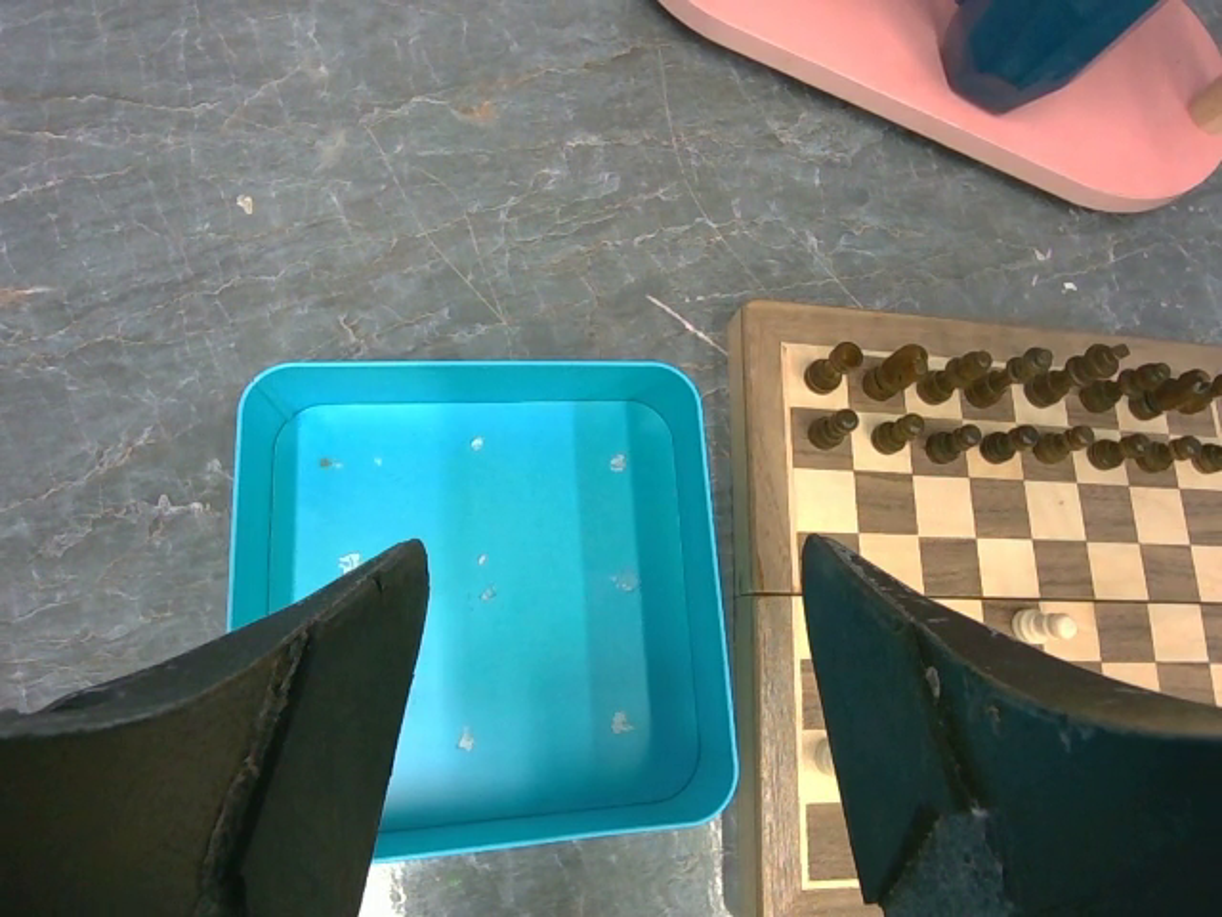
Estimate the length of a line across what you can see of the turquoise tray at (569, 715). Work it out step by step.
Physical span ≈ 19.0 cm
Opposite edges: (450, 363), (498, 846)
Span in pixels = √((498 - 450)² + (846 - 363)²) = 485 px
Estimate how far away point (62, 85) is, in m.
0.356
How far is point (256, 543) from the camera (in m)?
0.301
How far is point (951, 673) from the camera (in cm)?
8.2
